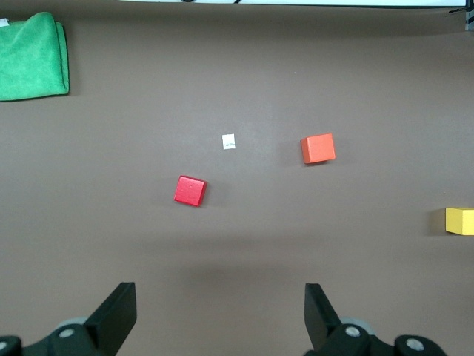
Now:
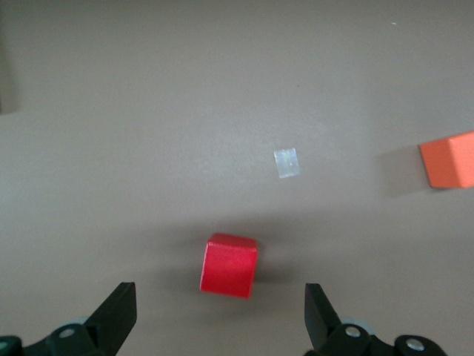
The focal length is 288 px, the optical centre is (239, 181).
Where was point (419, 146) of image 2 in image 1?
[300, 141]
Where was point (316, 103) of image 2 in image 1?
[248, 111]
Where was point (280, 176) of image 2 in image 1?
[224, 148]
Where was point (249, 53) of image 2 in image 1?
[215, 79]
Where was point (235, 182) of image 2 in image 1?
[199, 148]
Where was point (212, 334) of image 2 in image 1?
[178, 230]
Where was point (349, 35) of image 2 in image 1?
[270, 76]
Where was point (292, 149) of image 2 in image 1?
[232, 134]
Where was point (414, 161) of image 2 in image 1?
[297, 148]
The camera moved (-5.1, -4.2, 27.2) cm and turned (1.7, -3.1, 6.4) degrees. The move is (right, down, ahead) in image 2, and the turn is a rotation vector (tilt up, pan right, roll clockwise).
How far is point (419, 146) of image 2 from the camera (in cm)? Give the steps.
Same point in image 1: (300, 141)
Lens distortion: small
Without the rotation = (300, 141) rotated by (-1.7, 3.1, -6.4) degrees = (312, 142)
Disparity in x = 312 - 419 = -107 px
Pixels from centre = 312 - 239 = 73 px
Depth = (focal length * move right - pixels from centre * move ahead) / disparity = (288 * (-5.1) - 73 * 27.2) / (-107) = (-1468.8 - 1985.6) / (-107) = -3454.4 / (-107) = 32.3 cm
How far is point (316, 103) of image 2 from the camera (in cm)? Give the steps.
Same point in image 1: (248, 111)
Lens distortion: small
Without the rotation = (248, 111) rotated by (-1.7, 3.1, -6.4) degrees = (256, 118)
Disparity in x = 256 - 316 = -60 px
Pixels from centre = 256 - 239 = 17 px
Depth = (focal length * move right - pixels from centre * move ahead) / disparity = (288 * (-5.1) - 17 * 27.2) / (-60) = (-1468.8 - 462.4) / (-60) = -1931.2 / (-60) = 32.2 cm
